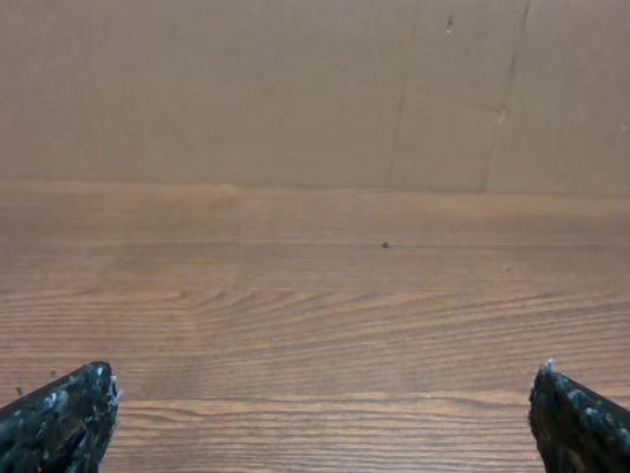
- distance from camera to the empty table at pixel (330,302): 0.395 m.
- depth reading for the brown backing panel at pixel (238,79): 0.559 m.
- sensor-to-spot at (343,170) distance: 0.625 m.
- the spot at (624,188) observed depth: 0.662 m.
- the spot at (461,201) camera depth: 0.614 m.
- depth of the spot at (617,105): 0.598 m.
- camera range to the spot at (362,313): 0.384 m.
